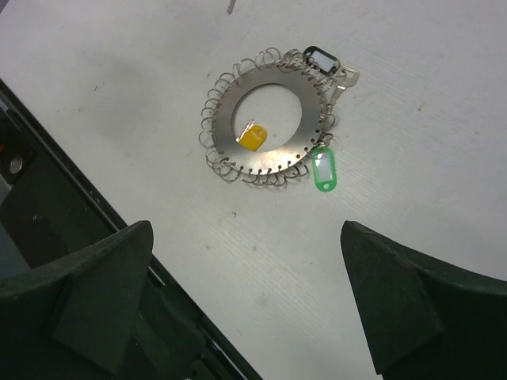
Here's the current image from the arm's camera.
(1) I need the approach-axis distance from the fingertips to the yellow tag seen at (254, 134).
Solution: Roughly 20.1 centimetres ahead of the tips.
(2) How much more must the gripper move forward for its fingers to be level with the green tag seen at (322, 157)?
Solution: It's 15.8 centimetres.
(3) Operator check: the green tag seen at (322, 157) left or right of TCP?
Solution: Looks like right.
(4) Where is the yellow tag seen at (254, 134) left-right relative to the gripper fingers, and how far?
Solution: Close to 0.6 centimetres right.
